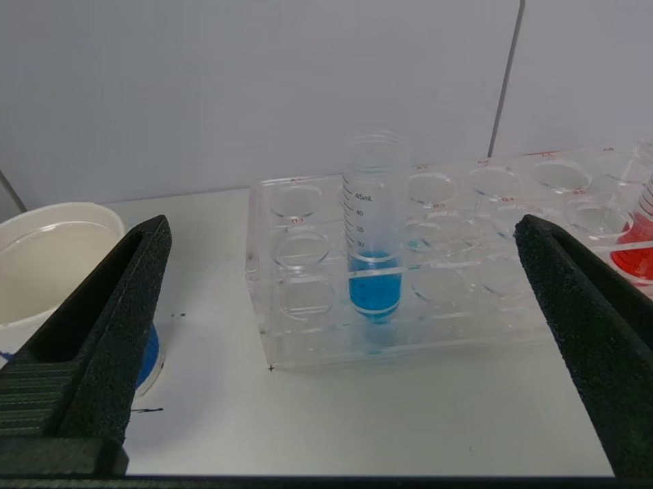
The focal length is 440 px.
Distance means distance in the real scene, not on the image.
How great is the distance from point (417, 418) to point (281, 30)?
0.26m

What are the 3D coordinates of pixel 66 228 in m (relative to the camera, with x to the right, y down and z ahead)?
(-0.139, -0.009, 0.228)

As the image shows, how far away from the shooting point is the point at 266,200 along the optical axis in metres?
0.26

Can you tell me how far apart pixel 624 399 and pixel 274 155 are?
31.8 centimetres

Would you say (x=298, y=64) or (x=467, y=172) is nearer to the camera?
(x=467, y=172)

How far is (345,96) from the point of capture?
33.3cm

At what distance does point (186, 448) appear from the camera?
232 mm

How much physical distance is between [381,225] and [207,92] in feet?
0.65

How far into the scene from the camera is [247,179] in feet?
1.24

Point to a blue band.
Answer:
(149, 354)

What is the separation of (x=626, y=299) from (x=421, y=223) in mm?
169

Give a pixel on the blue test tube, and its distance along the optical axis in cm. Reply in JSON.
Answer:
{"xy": [375, 231], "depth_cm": 19.8}

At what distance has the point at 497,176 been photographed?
26.4 cm

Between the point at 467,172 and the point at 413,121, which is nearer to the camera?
the point at 467,172

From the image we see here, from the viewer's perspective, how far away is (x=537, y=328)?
0.893ft

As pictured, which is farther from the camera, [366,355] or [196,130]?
[196,130]

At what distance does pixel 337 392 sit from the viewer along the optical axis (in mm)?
251

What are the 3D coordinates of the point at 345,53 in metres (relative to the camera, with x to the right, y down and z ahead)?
(0.013, -0.135, 0.310)

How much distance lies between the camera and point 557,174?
26.8 centimetres
